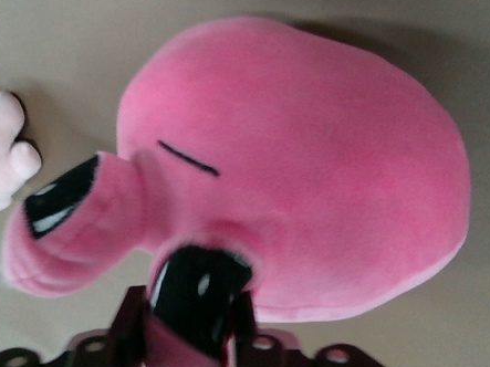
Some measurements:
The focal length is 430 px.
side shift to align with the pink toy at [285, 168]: right by 4cm
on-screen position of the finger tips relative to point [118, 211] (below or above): below
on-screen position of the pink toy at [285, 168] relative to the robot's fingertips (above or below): above
